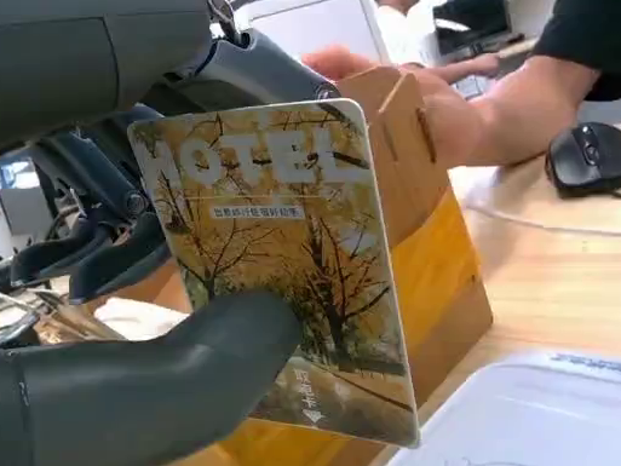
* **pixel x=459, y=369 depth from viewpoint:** 0.244 metres
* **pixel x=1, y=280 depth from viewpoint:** 0.893 metres
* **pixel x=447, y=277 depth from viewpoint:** 0.242 metres
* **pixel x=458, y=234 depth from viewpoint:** 0.247 metres
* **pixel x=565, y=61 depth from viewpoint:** 0.518 metres
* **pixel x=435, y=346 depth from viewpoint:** 0.238 metres
